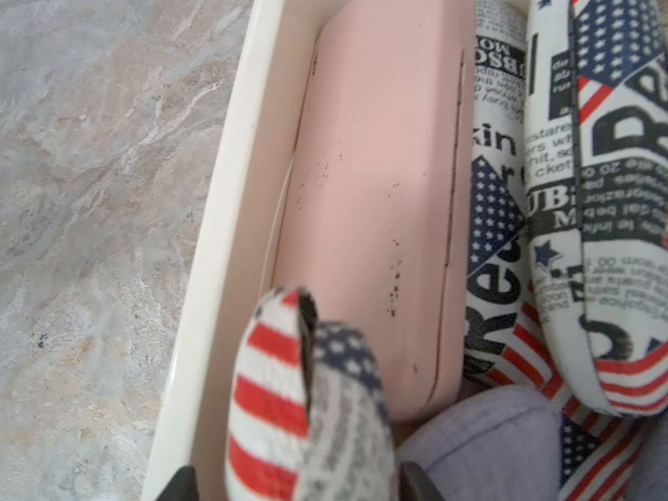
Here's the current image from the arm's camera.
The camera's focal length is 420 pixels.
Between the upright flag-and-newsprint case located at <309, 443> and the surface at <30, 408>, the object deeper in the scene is the surface at <30, 408>.
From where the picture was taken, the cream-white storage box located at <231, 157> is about 15 centimetres away.
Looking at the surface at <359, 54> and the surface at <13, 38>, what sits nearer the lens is the surface at <359, 54>.
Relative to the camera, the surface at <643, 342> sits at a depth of 11 centimetres.
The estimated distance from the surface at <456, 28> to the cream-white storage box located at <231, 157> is 9 centimetres.
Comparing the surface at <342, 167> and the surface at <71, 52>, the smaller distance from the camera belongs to the surface at <342, 167>.
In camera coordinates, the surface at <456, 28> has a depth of 16 centimetres.
